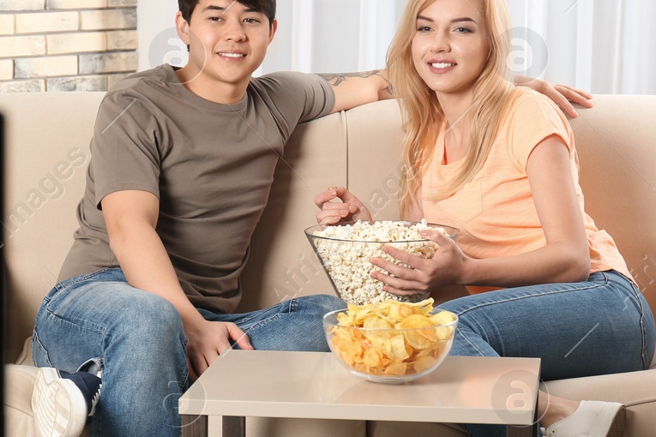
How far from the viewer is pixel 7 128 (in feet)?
0.87

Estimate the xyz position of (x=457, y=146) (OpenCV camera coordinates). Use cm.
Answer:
(23, -13, 232)

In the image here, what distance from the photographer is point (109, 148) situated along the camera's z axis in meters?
2.23

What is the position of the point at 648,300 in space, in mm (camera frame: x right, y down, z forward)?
(626, 160, 2507)

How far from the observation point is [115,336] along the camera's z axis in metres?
1.95

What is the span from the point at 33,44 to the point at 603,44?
61.9 inches

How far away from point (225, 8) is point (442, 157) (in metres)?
0.47

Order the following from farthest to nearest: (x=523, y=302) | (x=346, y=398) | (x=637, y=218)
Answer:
(x=637, y=218) → (x=523, y=302) → (x=346, y=398)

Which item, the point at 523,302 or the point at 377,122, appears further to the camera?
the point at 377,122

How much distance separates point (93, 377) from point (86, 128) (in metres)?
0.71

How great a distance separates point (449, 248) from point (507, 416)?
0.44 metres

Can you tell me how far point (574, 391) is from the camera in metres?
1.97

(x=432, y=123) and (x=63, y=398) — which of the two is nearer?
(x=63, y=398)

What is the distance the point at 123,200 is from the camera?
2.18 metres

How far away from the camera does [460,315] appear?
81.3 inches

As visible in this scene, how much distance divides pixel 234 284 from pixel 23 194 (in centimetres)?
45

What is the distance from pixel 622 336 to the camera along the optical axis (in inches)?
83.3

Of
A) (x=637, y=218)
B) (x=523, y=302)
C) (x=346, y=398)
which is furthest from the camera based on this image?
(x=637, y=218)

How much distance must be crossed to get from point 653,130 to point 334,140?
0.63 metres

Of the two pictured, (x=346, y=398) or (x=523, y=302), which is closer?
(x=346, y=398)

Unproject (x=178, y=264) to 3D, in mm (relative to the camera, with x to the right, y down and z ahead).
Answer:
(-266, 82, 2301)

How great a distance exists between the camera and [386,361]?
1670mm

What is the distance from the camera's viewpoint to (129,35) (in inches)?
157
